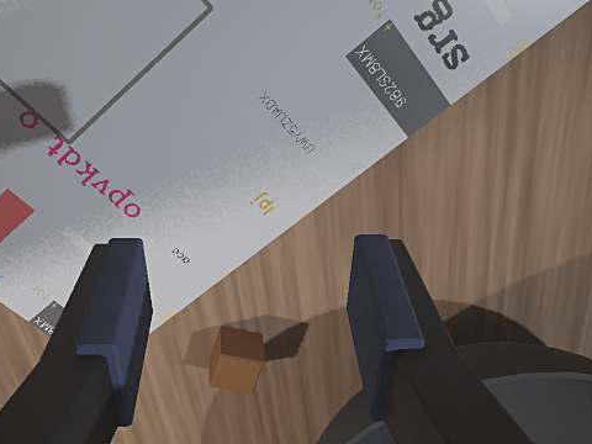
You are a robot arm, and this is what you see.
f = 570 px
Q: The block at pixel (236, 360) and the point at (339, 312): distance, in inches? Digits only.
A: 2.2
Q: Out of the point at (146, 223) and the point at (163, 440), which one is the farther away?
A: point at (163, 440)
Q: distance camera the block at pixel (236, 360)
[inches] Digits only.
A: 10.0
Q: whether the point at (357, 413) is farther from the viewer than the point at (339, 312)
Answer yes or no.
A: no
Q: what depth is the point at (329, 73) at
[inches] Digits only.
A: 8.5
